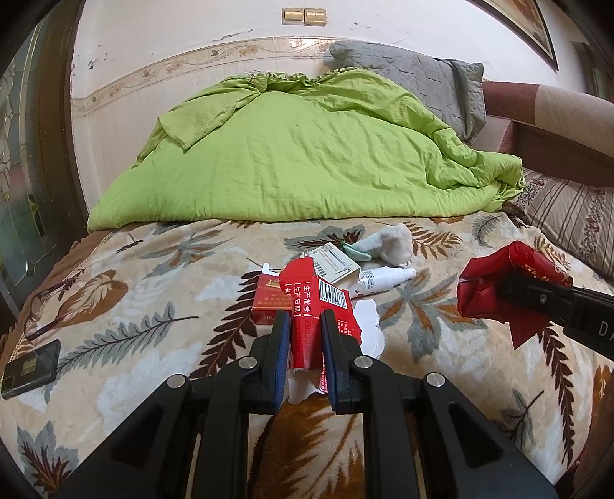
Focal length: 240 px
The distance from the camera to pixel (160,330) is 21.6 cm.
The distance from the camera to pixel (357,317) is 17.7 cm.
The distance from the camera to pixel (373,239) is 30.4 cm.
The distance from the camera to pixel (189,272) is 28.2 cm.
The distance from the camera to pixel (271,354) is 8.4 cm.
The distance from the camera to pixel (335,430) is 13.8 cm.
